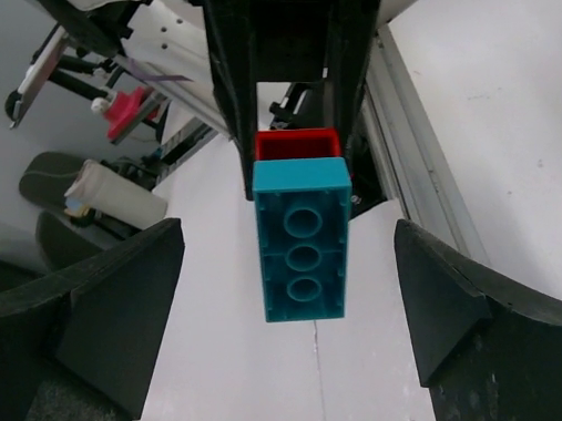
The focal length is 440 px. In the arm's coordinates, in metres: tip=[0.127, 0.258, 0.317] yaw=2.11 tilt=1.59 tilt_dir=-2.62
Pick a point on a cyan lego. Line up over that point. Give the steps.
Cyan lego: at (300, 194)
Spot straight below the gripper: (287, 227)
Gap right in the picture ≈ 0.013 m
Gap up in the picture ≈ 0.003 m
Picture right, in the arm's axes = (cos(yaw), sin(yaw)) = (cos(2.11), sin(2.11)) = (-0.513, 0.858)
Picture up, in the arm's axes = (-sin(yaw), cos(yaw)) = (-0.858, -0.513)
Move = gap right * picture right + gap up * picture up = 0.013 * (-0.513, 0.858) + 0.003 * (-0.858, -0.513) = (-0.009, 0.010) m
New position = tip + move = (0.127, 0.258) + (-0.009, 0.010) = (0.118, 0.268) m
Distance to move = sqrt((-0.009)^2 + 0.010^2) = 0.013 m
Lined up already (within 0.02 m)? 0.013 < 0.02, so yes
